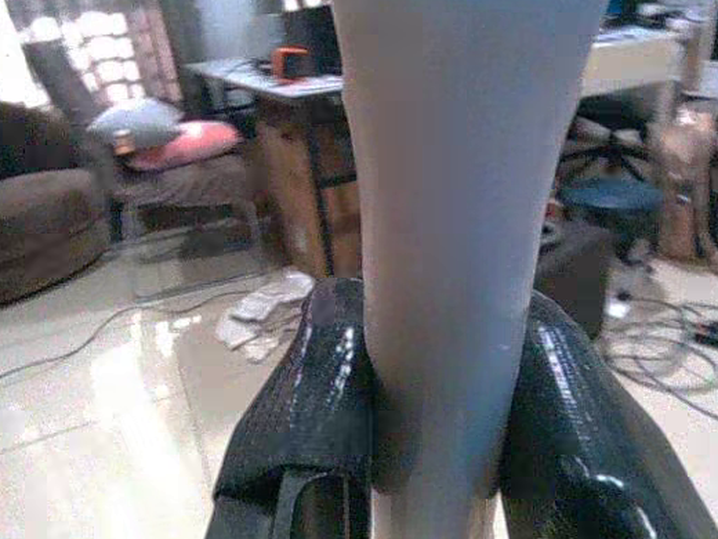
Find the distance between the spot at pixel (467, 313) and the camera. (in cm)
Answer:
around 6.0 centimeters
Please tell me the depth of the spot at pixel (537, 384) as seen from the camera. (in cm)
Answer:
around 6.7 centimeters
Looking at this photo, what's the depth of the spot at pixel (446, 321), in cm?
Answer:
around 6.1 centimeters
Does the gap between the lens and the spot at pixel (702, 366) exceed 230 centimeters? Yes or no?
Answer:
no
